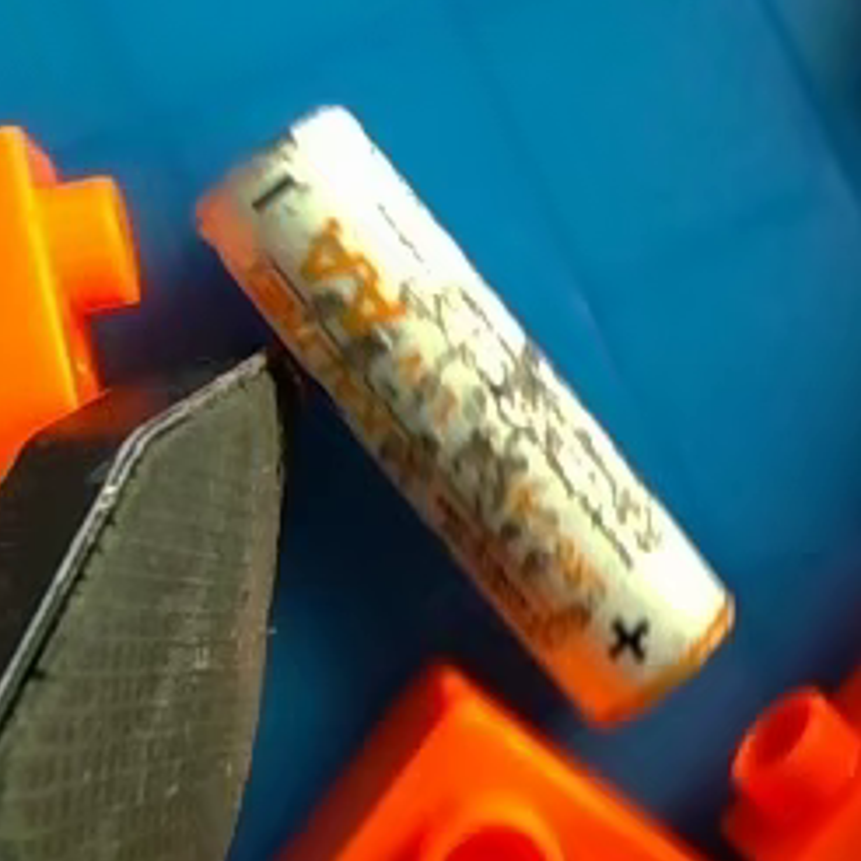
The length of the battery seen at x=376, y=299 is about 0.046 m.
The battery seen at x=376, y=299 has a width of 0.013 m.
From where the picture was taken, the battery seen at x=376, y=299 is about 0.093 m away.
